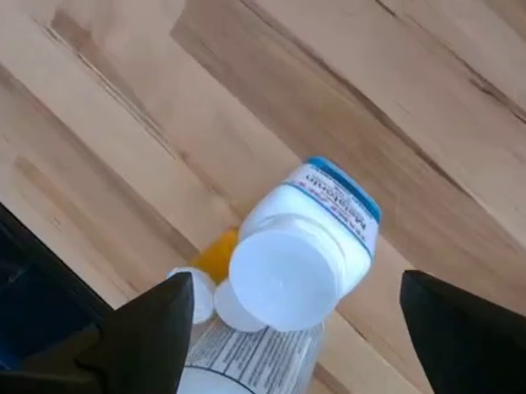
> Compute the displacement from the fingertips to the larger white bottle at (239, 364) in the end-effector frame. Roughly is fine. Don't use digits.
two centimetres to the left, six centimetres down, three centimetres forward
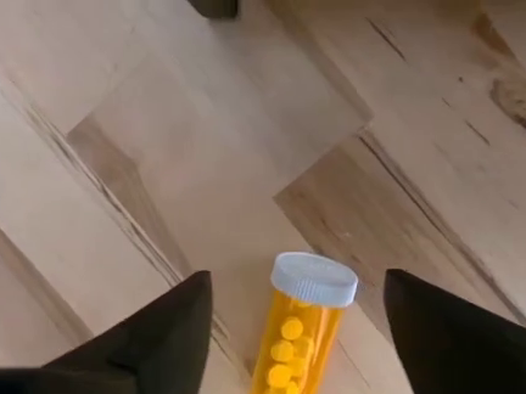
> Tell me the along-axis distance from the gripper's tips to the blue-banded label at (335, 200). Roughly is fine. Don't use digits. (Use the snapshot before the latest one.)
three centimetres
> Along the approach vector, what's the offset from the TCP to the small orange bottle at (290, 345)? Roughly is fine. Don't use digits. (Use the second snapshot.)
one centimetre
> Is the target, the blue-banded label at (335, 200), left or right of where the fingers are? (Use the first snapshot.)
right
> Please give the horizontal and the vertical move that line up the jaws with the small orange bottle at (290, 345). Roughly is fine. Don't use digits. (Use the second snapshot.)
zero centimetres to the left, three centimetres down
